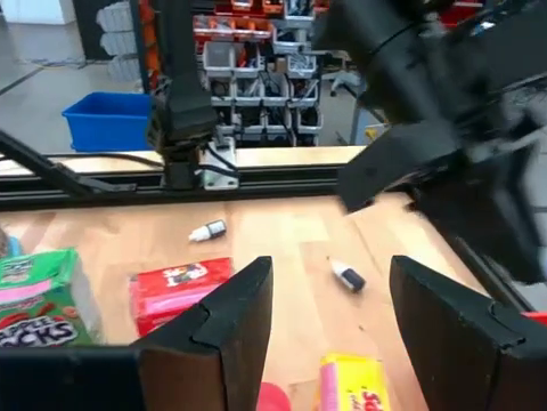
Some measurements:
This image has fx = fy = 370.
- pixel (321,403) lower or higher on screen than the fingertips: lower
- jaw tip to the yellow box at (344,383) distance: 11.3 centimetres
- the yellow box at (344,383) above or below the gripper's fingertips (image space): below
